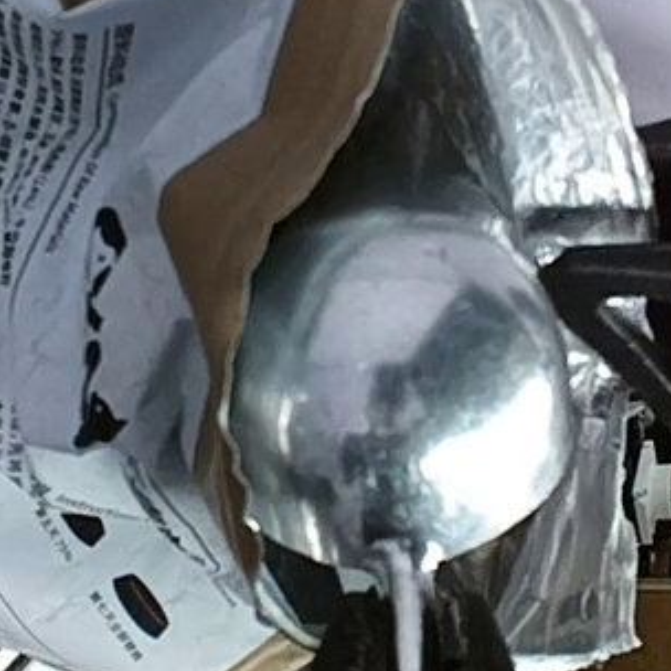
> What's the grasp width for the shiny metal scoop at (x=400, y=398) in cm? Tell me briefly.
To grasp the shiny metal scoop at (x=400, y=398), the gripper must open about 4.7 centimeters.
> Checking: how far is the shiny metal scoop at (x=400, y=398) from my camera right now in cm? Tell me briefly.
The estimated depth of the shiny metal scoop at (x=400, y=398) from the camera is 9.4 centimeters.
